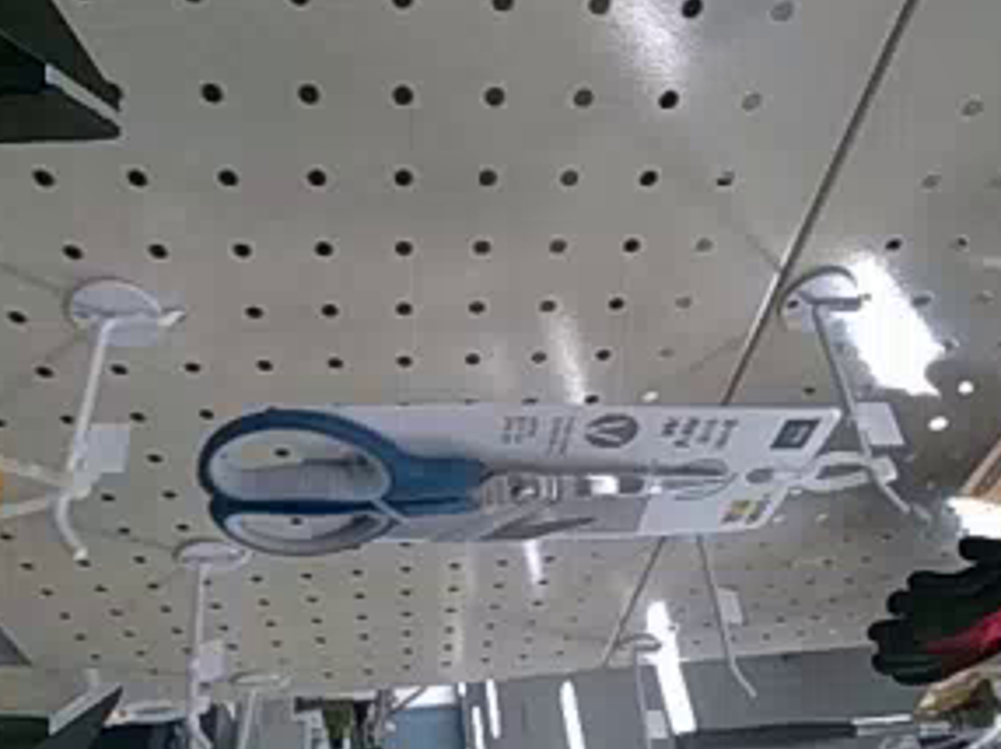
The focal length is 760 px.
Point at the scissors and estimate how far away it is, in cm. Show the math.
Position in the image: (383, 484)
Edges: (201, 483), (726, 483)
Apparent size = 726 - 201 = 525 px
Physical size ≈ 17.5 cm
Distance = focal length · physical size / apparent size = 760 · 17.5 / 525 = 25.3 cm
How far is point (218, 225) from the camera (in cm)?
26.4
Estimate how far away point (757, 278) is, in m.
0.312
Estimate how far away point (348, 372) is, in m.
0.324
